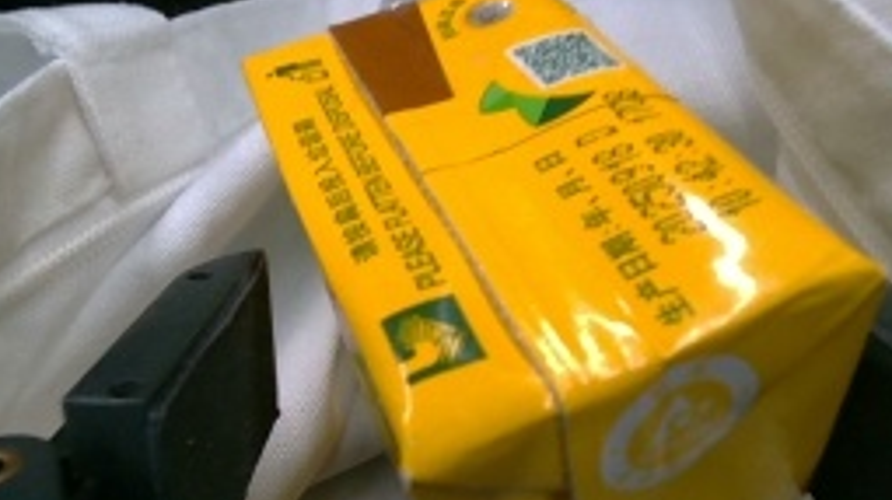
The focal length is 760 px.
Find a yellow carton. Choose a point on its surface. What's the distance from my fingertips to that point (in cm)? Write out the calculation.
Where the fingertips would meet: pixel (510, 288), depth ≈ 11.2 cm
Yellow carton: pixel (606, 305), depth ≈ 5.6 cm
Forward = object depth - fingertip depth = 5.6 - 11.2 = -5.6 cm
Right of the fingertips ≈ 0.3 cm
Down from the fingertips ≈ -0.2 cm
Total distance = √(forward² + right² + down²) = √((-5.6)² + 0.3² + (-0.2)²) = 5.6 cm
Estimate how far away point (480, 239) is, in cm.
6.4
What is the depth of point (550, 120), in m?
0.074
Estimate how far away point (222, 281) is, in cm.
8.6
